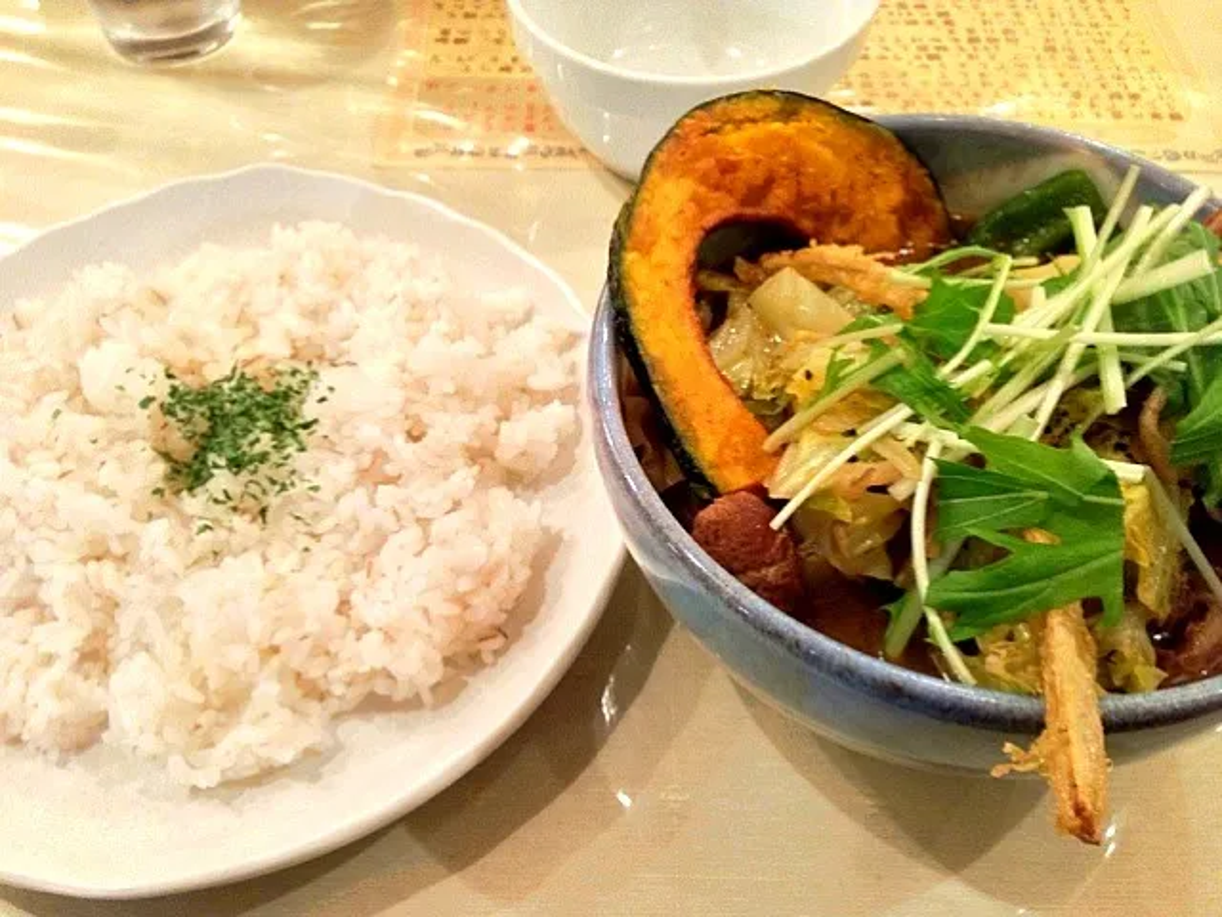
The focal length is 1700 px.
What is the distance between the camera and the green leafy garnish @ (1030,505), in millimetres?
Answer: Depth: 398 millimetres.
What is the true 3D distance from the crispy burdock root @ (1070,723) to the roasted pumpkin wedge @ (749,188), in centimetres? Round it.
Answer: My estimate is 18 centimetres.
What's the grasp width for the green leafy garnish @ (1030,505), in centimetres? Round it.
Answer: I'd put it at 5 centimetres.
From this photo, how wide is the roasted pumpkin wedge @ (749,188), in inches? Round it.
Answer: I'd say 3 inches.
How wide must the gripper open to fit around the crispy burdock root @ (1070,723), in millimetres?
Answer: The crispy burdock root @ (1070,723): about 22 millimetres.
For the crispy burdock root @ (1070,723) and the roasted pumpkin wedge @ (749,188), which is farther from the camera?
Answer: The roasted pumpkin wedge lies farther out.
